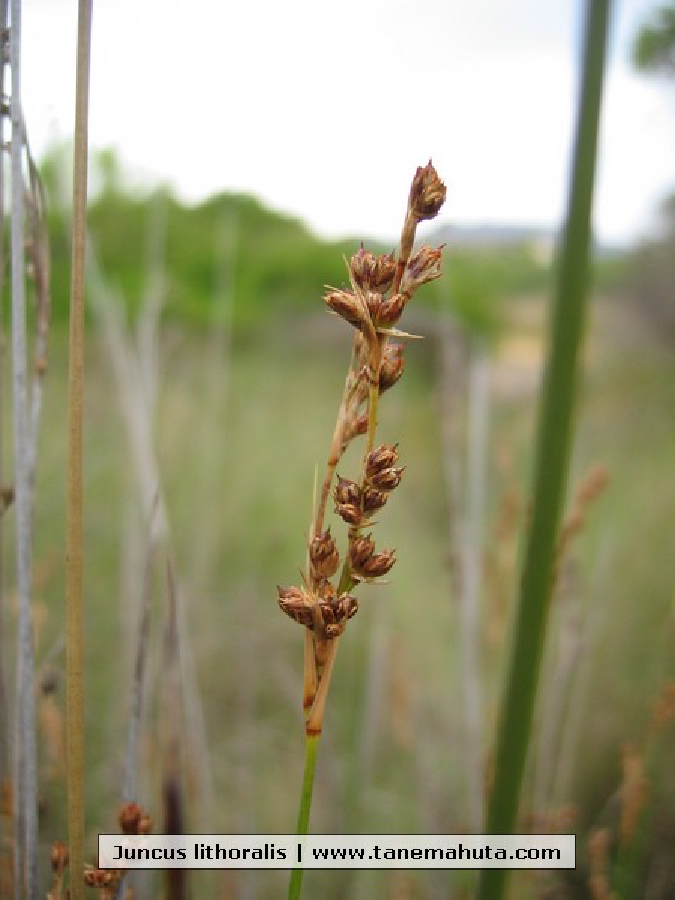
> Tell me how far into the scene the point at column 377, row 266 sits, measured from the camera.
~13.7 cm.
> Which of these two is further from the camera: the point at column 567, row 365, the point at column 357, row 419?
The point at column 357, row 419.
> I need the actual distance from the brown flower cluster located at column 359, row 419 to the dried seed capsule located at column 426, row 194, not the on-screen one.
~2.4 cm.
> For this image, determine the depth of the brown flower cluster located at column 359, row 419.
~14.2 cm.
> I'd like to know the distance between the point at column 377, row 266 and the point at column 357, row 419.
~1.6 cm.
